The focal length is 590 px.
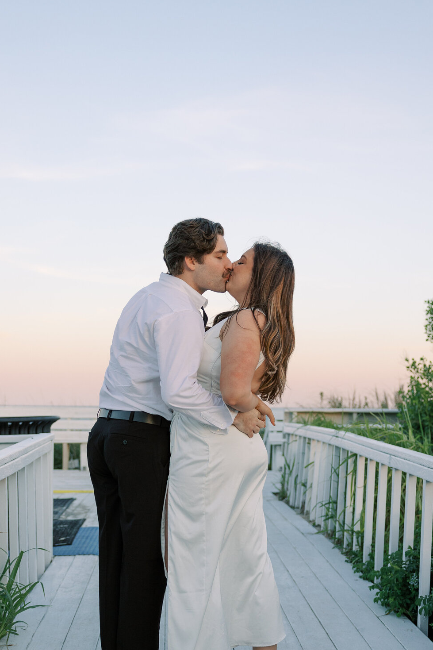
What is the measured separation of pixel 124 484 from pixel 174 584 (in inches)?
15.0

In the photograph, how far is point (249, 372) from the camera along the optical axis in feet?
6.43

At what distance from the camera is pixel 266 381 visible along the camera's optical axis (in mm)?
2165

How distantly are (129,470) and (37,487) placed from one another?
173cm

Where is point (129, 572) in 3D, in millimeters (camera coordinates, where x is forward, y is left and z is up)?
(2076, 309, -883)

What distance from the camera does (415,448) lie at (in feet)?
15.5

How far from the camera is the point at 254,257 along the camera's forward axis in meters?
2.15

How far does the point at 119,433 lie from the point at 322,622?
1.61m

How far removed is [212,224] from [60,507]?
4.58m

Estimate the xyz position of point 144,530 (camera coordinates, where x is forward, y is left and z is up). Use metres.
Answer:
(2.06, 0.25, -0.73)

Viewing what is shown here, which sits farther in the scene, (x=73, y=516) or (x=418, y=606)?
(x=73, y=516)

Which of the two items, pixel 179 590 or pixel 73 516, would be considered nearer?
pixel 179 590

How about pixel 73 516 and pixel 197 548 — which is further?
pixel 73 516

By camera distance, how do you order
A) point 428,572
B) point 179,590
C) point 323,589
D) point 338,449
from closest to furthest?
point 179,590, point 428,572, point 323,589, point 338,449

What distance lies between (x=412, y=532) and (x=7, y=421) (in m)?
2.58

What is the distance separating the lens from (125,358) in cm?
210

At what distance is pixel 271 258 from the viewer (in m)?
2.13

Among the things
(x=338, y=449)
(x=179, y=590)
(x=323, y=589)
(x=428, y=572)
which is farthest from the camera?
(x=338, y=449)

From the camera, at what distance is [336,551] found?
13.6ft

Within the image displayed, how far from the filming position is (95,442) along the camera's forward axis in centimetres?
215

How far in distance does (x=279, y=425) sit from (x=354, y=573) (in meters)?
3.80

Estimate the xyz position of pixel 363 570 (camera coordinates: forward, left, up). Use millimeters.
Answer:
(3553, -889, -1487)

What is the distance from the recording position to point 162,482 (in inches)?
82.1
